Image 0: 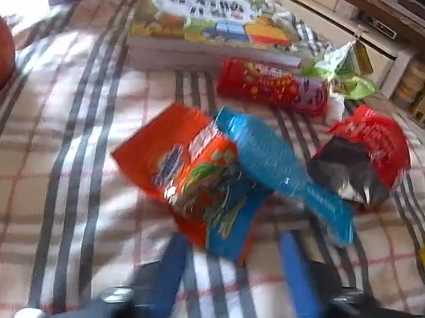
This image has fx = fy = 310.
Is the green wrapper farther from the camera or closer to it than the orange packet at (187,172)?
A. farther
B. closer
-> A.
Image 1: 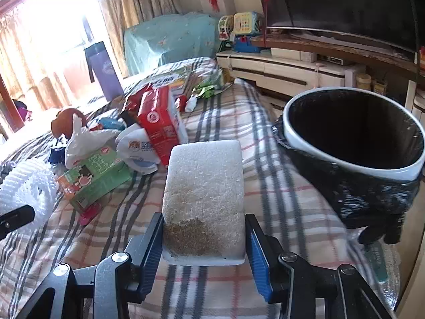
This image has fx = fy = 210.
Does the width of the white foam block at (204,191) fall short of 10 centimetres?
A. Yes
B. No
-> A.
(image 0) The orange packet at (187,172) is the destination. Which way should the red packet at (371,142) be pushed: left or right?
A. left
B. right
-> A.
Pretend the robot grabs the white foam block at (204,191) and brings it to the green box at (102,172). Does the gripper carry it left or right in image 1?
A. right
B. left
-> B.
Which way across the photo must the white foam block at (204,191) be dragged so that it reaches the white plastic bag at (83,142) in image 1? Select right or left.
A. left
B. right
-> A.
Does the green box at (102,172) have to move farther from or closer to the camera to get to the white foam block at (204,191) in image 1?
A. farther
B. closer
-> B.
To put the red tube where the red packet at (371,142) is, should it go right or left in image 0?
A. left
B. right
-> B.
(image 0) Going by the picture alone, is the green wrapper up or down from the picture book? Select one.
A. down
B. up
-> A.
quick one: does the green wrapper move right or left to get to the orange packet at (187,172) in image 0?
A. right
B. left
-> B.
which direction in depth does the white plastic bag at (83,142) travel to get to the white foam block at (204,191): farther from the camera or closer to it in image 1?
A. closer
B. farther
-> A.
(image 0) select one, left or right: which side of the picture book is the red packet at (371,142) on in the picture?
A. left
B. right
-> B.
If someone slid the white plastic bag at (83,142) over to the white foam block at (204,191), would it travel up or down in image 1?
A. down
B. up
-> A.
